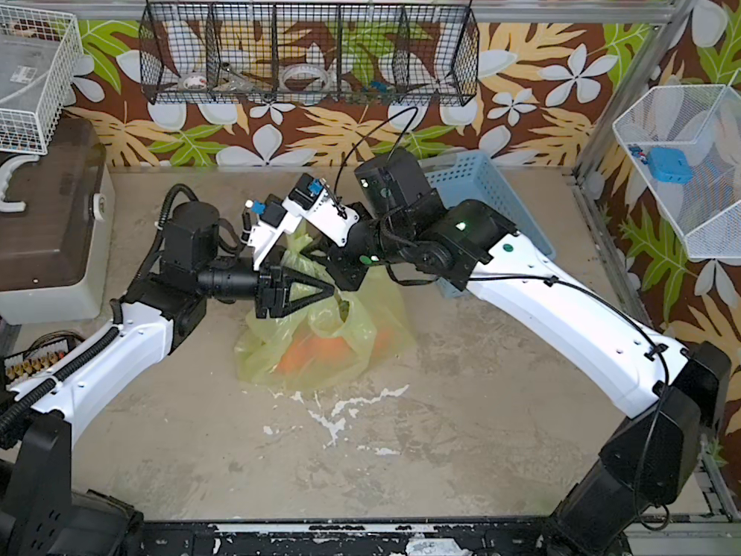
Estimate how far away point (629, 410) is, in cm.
45.8
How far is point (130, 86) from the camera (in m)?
1.10
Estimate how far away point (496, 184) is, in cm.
113.1
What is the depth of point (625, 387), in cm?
45.1
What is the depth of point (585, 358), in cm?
48.0
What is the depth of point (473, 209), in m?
0.56
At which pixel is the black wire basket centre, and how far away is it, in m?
(277, 43), 0.987 m
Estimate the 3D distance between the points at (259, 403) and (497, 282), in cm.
52.0
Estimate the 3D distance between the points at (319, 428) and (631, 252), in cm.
73.4
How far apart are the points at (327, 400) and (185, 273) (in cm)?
38.8
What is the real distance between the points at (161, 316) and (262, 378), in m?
0.32
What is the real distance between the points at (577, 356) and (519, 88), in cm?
75.8
